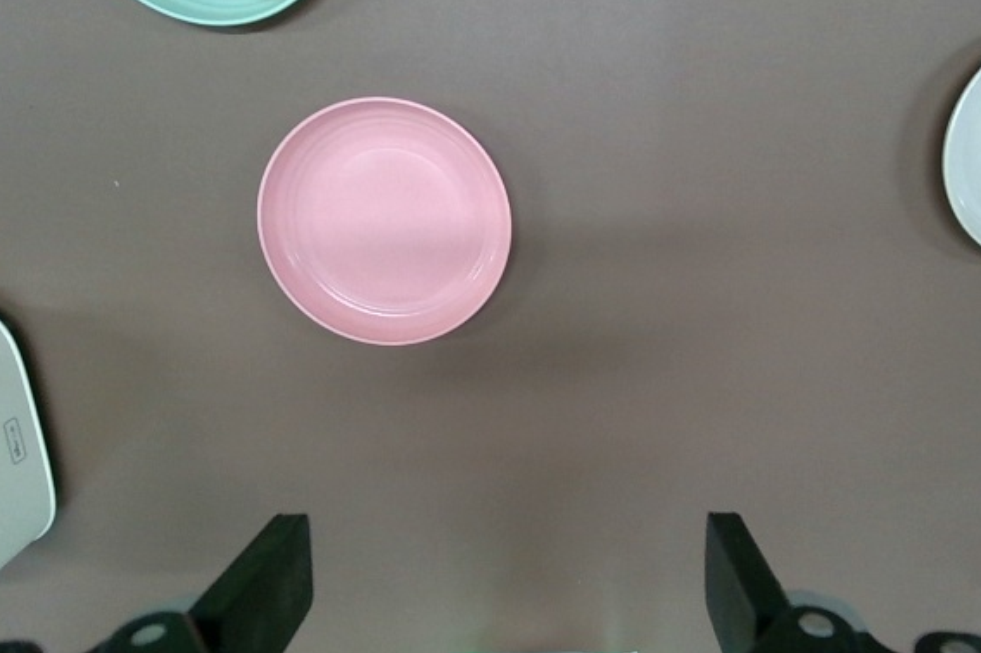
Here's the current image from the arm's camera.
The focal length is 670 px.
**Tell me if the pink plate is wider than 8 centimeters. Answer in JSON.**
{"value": true}

